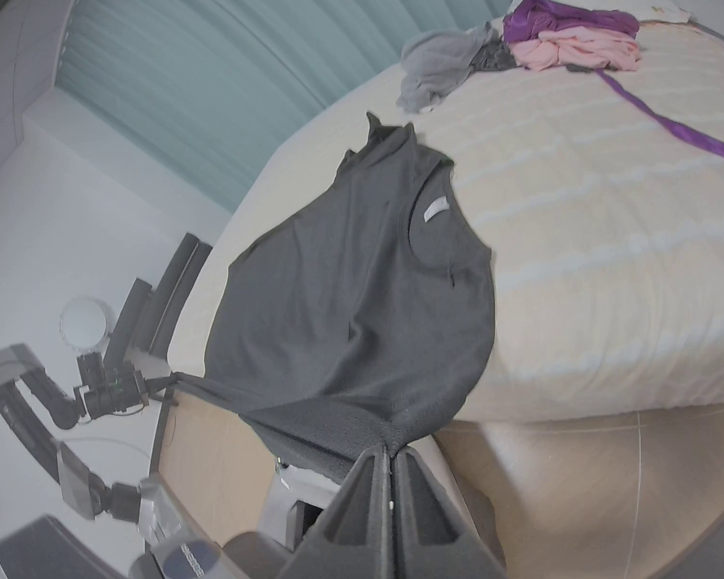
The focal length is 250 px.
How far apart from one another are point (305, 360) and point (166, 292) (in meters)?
2.450

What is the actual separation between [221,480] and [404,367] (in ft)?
4.849

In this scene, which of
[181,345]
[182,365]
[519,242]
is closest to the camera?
[519,242]

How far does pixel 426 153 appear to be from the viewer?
12.89 inches

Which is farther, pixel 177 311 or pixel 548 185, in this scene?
pixel 177 311

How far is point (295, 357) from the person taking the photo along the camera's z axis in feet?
0.932

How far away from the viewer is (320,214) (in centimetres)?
44.2

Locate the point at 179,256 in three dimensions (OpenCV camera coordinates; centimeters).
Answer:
(-174.5, -35.0, 210.0)

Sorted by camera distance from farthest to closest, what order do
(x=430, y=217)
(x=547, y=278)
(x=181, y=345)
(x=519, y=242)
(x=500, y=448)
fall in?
(x=181, y=345), (x=500, y=448), (x=430, y=217), (x=519, y=242), (x=547, y=278)

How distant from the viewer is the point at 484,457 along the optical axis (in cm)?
42.0

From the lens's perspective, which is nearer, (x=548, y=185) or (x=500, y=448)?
(x=548, y=185)

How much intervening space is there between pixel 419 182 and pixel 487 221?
4.76 inches

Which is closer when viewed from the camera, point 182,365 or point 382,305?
point 382,305

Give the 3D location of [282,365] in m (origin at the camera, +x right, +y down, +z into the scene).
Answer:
(-0.100, 0.093, 0.294)

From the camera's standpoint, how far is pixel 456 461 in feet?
1.477

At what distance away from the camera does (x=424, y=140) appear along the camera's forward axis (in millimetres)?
373

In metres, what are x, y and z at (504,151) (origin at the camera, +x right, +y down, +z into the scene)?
(0.165, -0.170, 0.251)

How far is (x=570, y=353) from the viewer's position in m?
0.134

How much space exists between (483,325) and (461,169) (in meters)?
0.210

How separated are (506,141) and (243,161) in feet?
7.776

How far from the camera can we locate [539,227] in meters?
0.178

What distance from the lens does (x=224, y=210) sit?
2544 mm

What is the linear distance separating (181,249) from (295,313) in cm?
247.3
